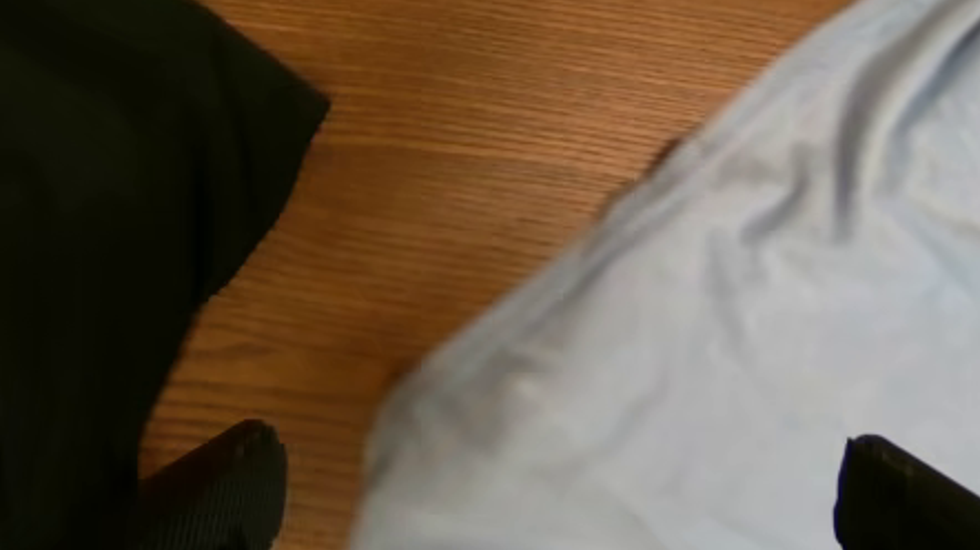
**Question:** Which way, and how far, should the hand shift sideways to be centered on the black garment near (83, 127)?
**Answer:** 0.186 m left

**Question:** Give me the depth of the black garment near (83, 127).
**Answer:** 0.275 m

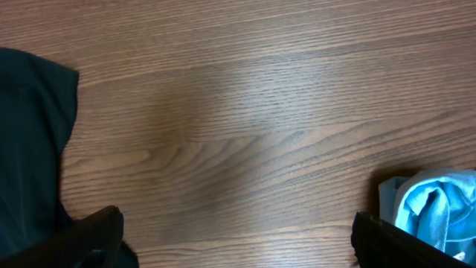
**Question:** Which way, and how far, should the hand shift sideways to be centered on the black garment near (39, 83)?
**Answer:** 0.226 m left

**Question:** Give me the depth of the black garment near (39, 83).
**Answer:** 0.271 m

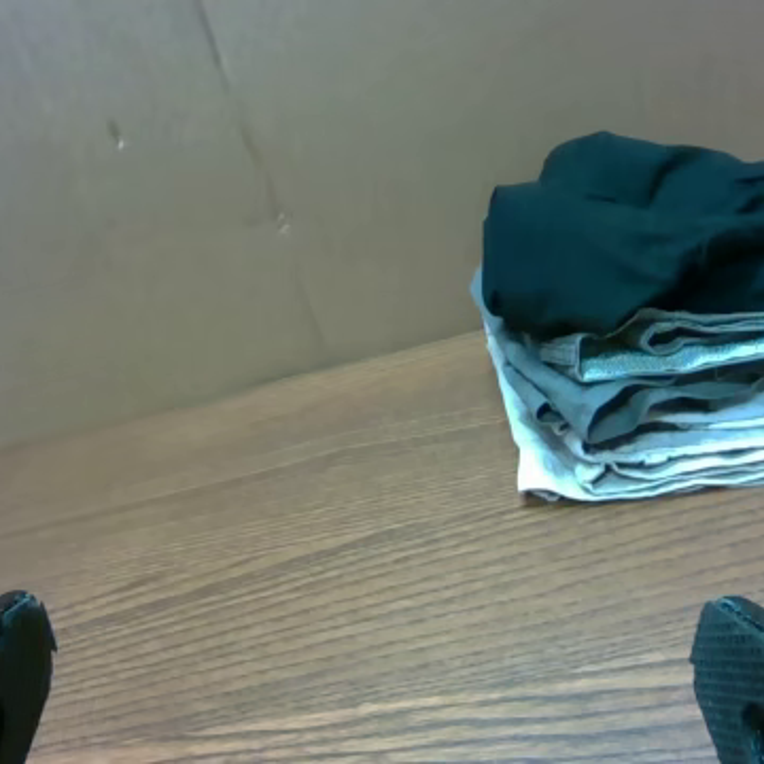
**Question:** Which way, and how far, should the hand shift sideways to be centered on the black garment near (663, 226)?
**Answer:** 0.148 m right

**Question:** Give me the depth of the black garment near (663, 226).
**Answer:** 0.354 m

